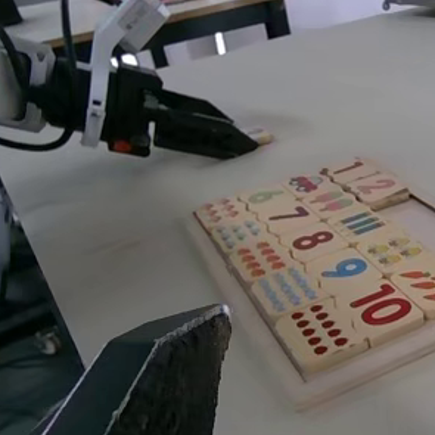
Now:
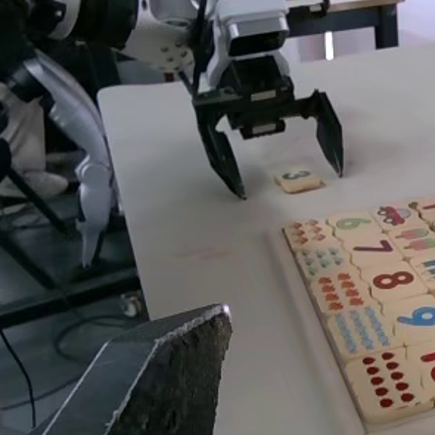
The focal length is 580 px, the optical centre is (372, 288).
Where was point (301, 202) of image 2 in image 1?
[210, 186]
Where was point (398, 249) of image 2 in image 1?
[315, 213]
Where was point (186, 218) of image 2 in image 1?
[90, 217]
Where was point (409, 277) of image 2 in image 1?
[328, 236]
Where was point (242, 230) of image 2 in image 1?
[151, 219]
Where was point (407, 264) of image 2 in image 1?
[325, 224]
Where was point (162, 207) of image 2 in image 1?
[62, 210]
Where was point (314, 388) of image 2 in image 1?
[246, 351]
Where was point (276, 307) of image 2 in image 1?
[196, 284]
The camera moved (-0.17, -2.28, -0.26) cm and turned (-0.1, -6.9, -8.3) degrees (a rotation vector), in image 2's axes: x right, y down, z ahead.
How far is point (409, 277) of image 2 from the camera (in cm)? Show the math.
Match in image 1: (328, 236)
Lens distortion: small
Corrected for the turn = (328, 236) rotated by (0.1, 6.9, 8.3) degrees = (406, 234)
Parallax in y = 234 − 277 = -43 px
Pixels from centre = 234 − 288 = -54 px
Depth = (focal length × move down − pixels from centre × move ahead) / parallax = (580 × (-2.28) − (-54) × (-0.26)) / (-43) = (-1322.4 − 14.04) / (-43) = -1336.44 / (-43) = 31.1 cm
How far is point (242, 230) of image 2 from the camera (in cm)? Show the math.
Match in image 1: (151, 219)
Lens distortion: small
Corrected for the turn = (151, 219) rotated by (0.1, 6.9, 8.3) degrees = (239, 195)
Parallax in y = 195 − 230 = -35 px
Pixels from centre = 195 − 288 = -93 px
Depth = (focal length × move down − pixels from centre × move ahead) / parallax = (580 × (-2.28) − (-93) × (-0.26)) / (-35) = (-1322.4 − 24.18) / (-35) = -1346.58 / (-35) = 38.5 cm
